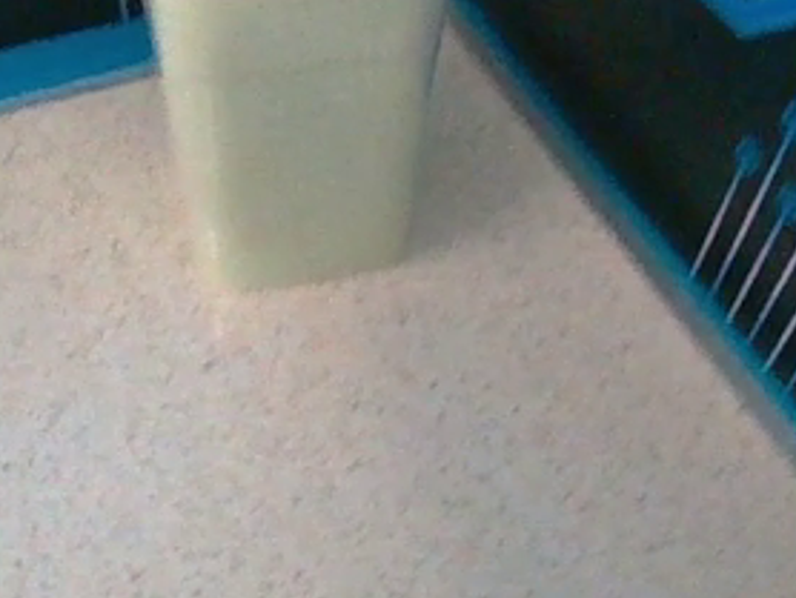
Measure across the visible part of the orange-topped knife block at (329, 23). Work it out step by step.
Physical span: about 12.3 cm
Opposite edges: (162, 55), (444, 2)
Span in the image = sqrt((444 - 162)^2 + (55 - 2)^2) = 287 px
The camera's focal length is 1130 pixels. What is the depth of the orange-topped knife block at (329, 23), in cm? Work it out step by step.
Depth = focal length * physical span / span in the image = 1130 * 12.3 / 287 = 48.4 cm
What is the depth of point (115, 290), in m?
0.595
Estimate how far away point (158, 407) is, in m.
0.556
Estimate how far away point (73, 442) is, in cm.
54.0
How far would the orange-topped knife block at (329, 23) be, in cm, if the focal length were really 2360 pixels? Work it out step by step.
Depth = focal length * physical span / span in the image = 2360 * 12.3 / 287 = 101.1 cm
